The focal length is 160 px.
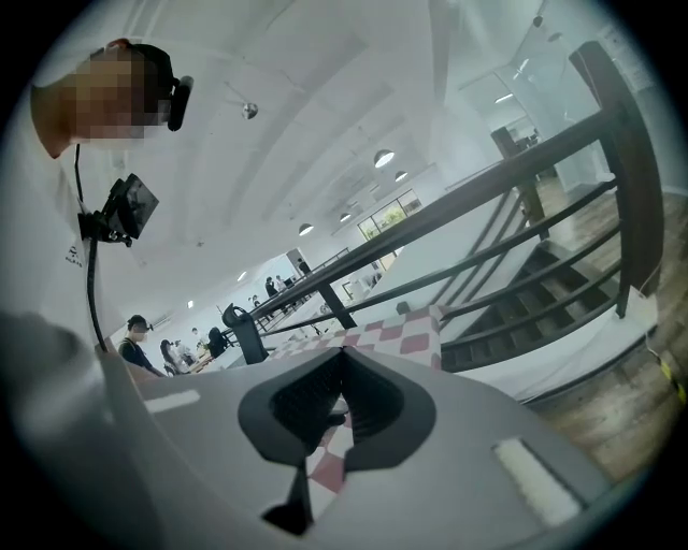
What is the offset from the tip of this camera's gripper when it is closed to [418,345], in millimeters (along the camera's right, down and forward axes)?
(210, 151, 294)

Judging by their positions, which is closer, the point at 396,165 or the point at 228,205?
the point at 228,205

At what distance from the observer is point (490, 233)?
152.5 centimetres

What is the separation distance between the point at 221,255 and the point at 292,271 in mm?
2441

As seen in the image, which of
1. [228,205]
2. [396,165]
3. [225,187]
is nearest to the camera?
[225,187]

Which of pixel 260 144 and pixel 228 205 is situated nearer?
pixel 260 144

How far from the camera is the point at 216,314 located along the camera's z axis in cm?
444.8

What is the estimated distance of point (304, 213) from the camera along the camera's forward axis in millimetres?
5778

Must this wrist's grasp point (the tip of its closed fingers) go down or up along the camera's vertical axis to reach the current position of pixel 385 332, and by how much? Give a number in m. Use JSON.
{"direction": "down", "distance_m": 0.167}

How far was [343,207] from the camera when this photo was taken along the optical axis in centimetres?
621.0

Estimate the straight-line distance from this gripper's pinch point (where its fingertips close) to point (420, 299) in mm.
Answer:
2451

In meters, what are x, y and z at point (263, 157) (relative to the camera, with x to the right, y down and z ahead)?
(-1.779, -2.522, 2.978)

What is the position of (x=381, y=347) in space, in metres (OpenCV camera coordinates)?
(0.119, 0.249, 0.492)

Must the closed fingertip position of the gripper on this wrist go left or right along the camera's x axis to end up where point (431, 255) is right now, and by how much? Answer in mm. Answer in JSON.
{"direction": "right", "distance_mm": 1172}

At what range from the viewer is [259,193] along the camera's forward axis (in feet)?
12.88

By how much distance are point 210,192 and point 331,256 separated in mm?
4381

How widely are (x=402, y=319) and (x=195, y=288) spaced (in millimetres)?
5808

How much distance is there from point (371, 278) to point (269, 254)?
4.08m

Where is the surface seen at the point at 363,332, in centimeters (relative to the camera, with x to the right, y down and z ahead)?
(8.1, 25.3, 64.1)

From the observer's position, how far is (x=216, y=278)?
4.31 metres

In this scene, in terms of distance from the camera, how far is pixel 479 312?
76.31 inches

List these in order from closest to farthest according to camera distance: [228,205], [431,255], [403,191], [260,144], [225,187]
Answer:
[431,255], [260,144], [225,187], [228,205], [403,191]

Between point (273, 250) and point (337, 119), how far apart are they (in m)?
4.31

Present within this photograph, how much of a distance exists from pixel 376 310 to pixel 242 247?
456.3cm

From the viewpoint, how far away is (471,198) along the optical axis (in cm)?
39.7

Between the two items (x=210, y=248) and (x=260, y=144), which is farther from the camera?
(x=210, y=248)

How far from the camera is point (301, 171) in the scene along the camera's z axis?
159.21 inches
